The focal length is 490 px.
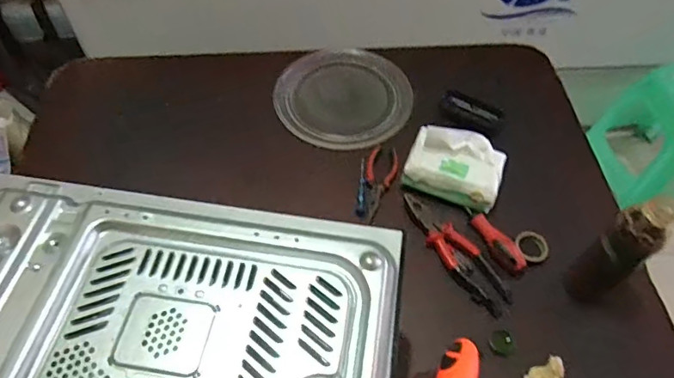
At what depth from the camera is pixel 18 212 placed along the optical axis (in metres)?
0.474

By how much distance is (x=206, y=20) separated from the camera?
157.8cm

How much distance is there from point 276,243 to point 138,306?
0.419 ft

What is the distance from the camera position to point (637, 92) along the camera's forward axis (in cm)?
145.4

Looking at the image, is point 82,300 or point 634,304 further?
point 634,304

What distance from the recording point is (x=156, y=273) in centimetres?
43.9

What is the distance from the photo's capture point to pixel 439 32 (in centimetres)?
176.1

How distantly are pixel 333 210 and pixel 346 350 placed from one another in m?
0.702

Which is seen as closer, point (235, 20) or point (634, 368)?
point (634, 368)

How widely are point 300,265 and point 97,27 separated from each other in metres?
1.296

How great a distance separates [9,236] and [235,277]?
22.0 cm

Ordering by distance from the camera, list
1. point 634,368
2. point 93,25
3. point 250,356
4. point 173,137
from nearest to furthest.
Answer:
point 250,356 → point 634,368 → point 173,137 → point 93,25

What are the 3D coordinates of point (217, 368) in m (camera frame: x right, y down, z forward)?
(-0.095, 0.143, 0.394)

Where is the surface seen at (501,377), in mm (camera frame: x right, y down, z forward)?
(209, 239, 622)

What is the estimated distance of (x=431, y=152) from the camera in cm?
73.8

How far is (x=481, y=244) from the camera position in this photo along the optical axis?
72.3 cm

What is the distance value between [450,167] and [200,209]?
0.397 meters

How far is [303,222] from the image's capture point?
471 millimetres

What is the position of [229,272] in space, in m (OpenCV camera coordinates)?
(-0.097, 0.075, 0.440)

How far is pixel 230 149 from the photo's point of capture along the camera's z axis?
3.513 ft

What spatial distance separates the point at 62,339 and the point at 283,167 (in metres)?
0.704

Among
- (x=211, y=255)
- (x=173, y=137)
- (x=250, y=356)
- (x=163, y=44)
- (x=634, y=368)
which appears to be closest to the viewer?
(x=250, y=356)

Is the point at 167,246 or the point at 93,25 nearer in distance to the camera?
the point at 167,246
